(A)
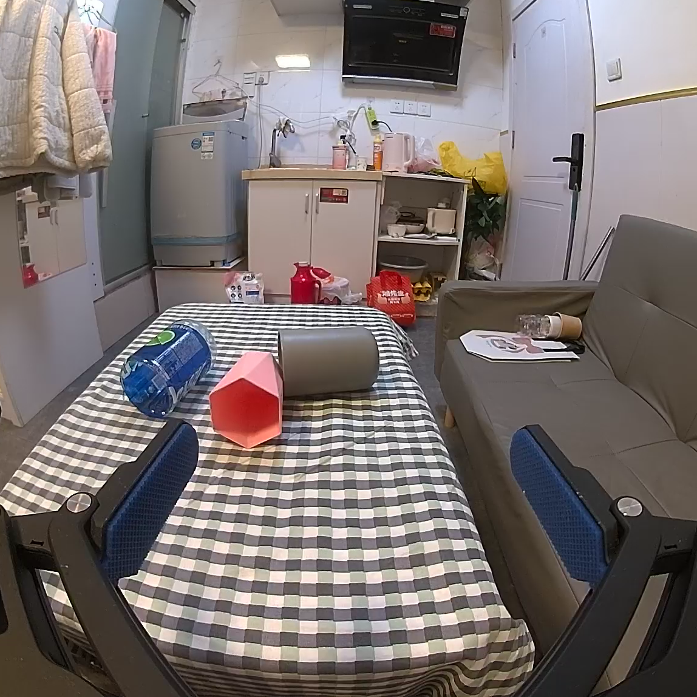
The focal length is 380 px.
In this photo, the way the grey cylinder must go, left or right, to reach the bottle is left.
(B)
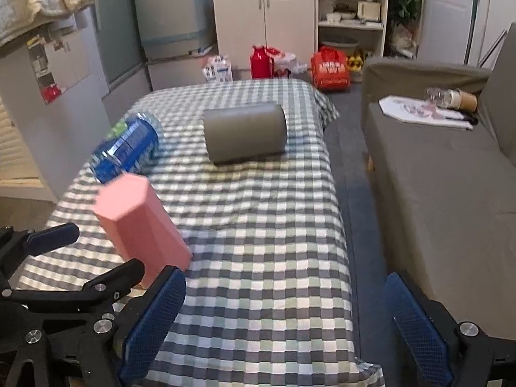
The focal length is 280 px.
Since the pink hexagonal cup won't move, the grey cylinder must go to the left in the image to meet it.
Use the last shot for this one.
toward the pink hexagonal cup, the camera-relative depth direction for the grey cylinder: closer
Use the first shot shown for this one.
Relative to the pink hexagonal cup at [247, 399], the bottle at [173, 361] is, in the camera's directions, 8.8 cm to the left, 2.5 cm up and 3.5 cm forward.
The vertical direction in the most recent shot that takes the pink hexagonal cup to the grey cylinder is up.
